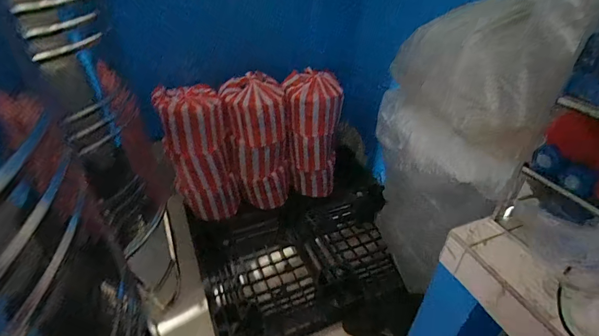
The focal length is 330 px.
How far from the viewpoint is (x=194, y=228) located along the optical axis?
60.60 inches

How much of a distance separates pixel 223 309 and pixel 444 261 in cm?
91.1

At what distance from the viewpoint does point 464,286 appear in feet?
2.451

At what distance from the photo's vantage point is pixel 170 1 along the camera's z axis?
1514 millimetres

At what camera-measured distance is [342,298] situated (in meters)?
1.458

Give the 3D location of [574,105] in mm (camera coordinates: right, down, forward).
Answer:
(473, -108, 570)

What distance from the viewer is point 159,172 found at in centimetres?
144.5

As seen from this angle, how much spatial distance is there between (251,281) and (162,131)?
76.2cm

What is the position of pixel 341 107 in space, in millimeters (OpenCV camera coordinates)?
(205, -297, 1613)

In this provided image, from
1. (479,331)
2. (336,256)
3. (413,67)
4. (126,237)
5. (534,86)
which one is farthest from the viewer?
(336,256)

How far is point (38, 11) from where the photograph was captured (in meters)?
0.819

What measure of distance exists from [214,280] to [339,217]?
0.734 metres

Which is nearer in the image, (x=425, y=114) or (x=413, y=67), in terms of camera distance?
(x=425, y=114)

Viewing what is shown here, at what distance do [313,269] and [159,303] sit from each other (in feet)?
2.192

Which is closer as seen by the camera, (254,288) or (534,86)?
(534,86)

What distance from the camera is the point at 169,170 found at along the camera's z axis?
1.467 meters

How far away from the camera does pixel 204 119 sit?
1469 millimetres

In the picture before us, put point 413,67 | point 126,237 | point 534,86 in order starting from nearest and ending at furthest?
point 534,86 → point 413,67 → point 126,237

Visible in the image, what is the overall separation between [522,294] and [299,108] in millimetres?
1138

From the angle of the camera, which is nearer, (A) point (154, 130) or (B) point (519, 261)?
(B) point (519, 261)

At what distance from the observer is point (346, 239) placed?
163.8 centimetres

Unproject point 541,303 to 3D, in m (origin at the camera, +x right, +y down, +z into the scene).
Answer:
(0.448, 0.252, 0.613)

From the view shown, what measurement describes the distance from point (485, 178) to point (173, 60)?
1.594m
